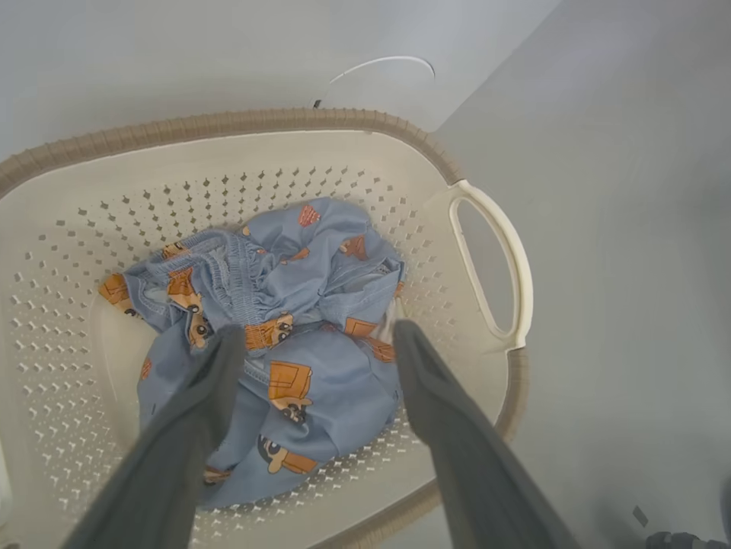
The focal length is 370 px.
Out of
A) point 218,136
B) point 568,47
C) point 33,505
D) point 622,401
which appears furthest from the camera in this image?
point 568,47

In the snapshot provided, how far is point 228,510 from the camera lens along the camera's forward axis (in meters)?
0.218

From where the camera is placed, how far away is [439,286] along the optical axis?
0.912 ft

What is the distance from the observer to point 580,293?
0.466 meters

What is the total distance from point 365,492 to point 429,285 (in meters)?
0.143

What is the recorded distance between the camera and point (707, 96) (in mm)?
722

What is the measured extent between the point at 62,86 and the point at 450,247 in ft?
0.791

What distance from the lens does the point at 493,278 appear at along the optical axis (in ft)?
0.835

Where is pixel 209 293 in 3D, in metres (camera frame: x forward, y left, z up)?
(0.255, 0.110, -0.013)

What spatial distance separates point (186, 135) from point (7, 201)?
8.7 cm

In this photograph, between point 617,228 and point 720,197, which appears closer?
point 617,228

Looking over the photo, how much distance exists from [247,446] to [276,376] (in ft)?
0.143

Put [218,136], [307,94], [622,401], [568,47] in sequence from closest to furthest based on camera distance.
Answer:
[218,136] < [307,94] < [622,401] < [568,47]

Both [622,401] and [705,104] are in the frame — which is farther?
[705,104]

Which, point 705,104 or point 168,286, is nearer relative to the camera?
point 168,286

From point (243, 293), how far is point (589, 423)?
0.400 meters

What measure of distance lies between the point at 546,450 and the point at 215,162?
1.343 feet

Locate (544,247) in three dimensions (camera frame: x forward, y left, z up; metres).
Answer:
(0.458, -0.206, 0.032)

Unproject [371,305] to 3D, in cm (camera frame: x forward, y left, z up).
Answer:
(27.6, -0.4, -2.3)

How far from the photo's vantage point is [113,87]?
0.182 meters

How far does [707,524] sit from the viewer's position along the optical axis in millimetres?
474

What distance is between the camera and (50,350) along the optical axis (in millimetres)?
193

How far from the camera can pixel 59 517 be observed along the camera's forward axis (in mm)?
158
